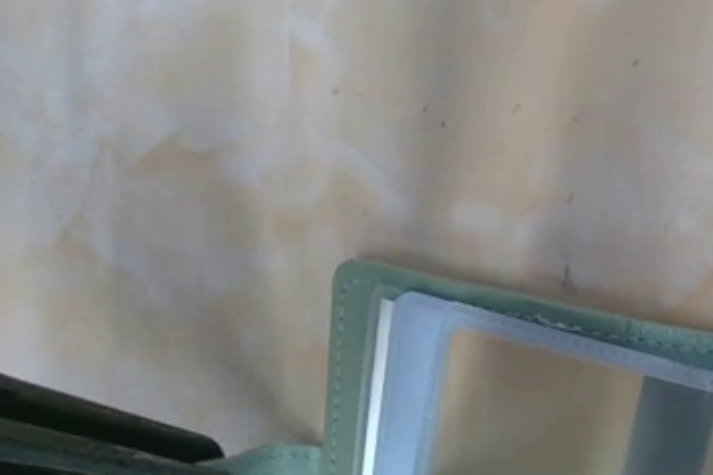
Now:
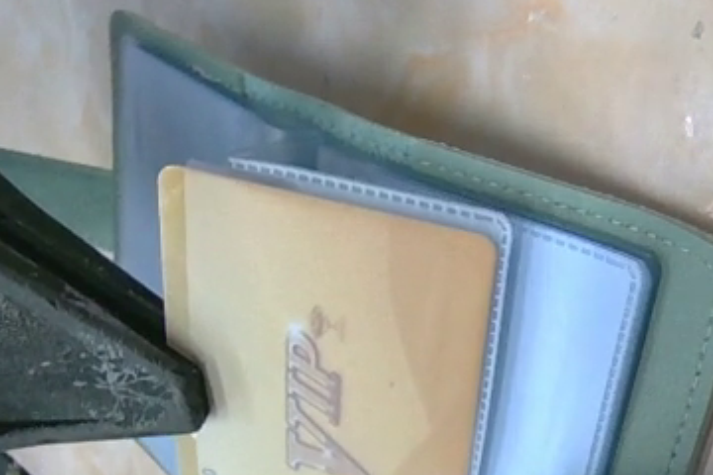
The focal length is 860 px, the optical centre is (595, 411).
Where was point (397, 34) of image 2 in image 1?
[697, 243]
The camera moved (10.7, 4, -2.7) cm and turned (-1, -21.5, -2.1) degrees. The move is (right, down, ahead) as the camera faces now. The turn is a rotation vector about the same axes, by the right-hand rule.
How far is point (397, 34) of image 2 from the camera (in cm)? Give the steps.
Same point in image 1: (697, 243)
Lens distortion: small
With the camera's turn undone = (697, 243) rotated by (1, 21.5, 2.1) degrees = (1066, 215)
Shift in x = 1066 − 397 = 669 px
Pixels from centre = 1066 − 595 = 471 px
Depth = (focal length × move right − pixels from centre × move ahead) ÷ shift = (860 × 10.7 − 471 × (-2.7)) ÷ 669 = (9202 − (-1271.7)) ÷ 669 = 10473.7 ÷ 669 = 15.7 cm
